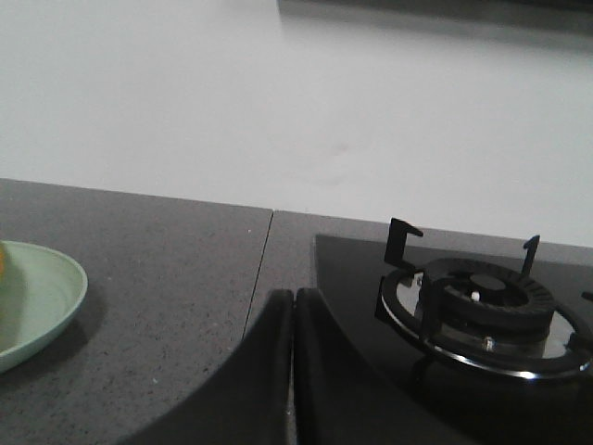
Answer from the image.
Q: Which object lies further away from the lens, point (6,399) or the green plate seen at (45,297)?
A: the green plate seen at (45,297)
Q: Which is closest to the camera between the countertop seen at (261,269) and the gas burner seen at (486,307)?
A: the gas burner
Q: What depth would a depth sensor at the camera report for point (44,95) in m? Roughly is fine.
A: 0.64 m
Q: Point (129,68) is how far from the camera in m? Roughly is fine.
A: 0.62 m
Q: how far is the green plate seen at (45,297) from point (553,226) in real life
[m] Roughly is fine.
A: 0.66 m
